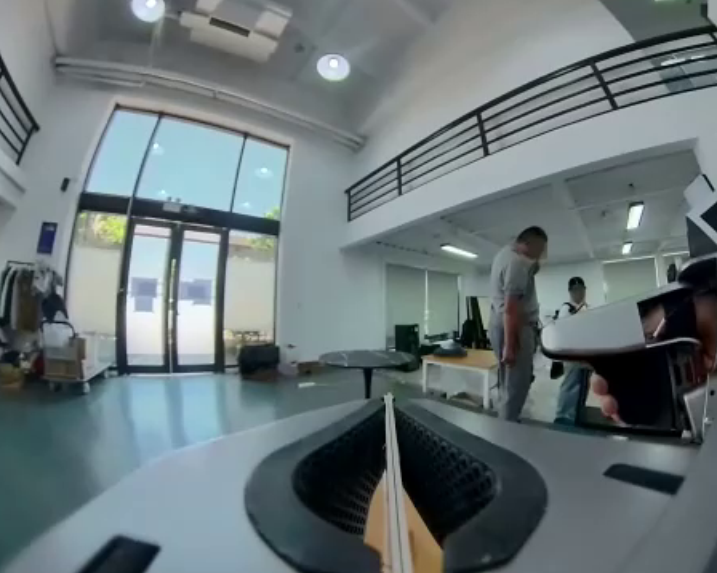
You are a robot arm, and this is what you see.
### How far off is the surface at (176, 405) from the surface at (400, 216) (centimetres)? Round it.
332 cm

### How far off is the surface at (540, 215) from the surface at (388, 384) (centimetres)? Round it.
322 cm

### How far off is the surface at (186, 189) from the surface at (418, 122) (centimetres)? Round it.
354 cm

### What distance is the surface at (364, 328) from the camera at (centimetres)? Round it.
443 cm

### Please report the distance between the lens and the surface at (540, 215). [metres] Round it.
2.69 m

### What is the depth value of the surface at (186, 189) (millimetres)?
3140 mm

